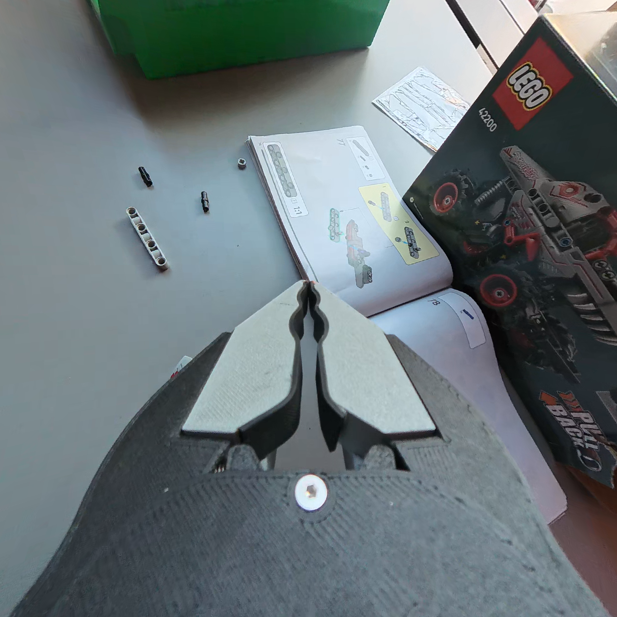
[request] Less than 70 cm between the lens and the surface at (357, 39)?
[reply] yes
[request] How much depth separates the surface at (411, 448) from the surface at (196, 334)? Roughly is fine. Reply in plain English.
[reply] The extra depth of the surface at (196, 334) over the surface at (411, 448) is 13 cm.
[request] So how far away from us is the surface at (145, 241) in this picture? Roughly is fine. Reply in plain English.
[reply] In this image, the depth of the surface at (145, 241) is roughly 20 cm.
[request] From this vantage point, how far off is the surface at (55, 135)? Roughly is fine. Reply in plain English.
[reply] The image puts the surface at (55, 135) at a depth of 22 cm.
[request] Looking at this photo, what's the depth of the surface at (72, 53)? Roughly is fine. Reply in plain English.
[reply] The depth at the surface at (72, 53) is 25 cm.
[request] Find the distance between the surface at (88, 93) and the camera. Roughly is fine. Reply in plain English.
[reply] The surface at (88, 93) has a depth from the camera of 24 cm.
